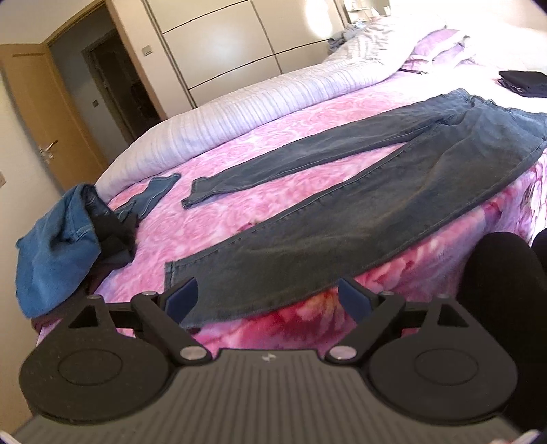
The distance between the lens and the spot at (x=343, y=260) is 268 mm.
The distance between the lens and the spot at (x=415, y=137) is 447 mm.
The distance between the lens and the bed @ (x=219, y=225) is 445 mm.
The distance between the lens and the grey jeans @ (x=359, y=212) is 334 mm.
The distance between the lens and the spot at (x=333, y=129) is 625 mm.
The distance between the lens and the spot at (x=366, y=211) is 328 mm.
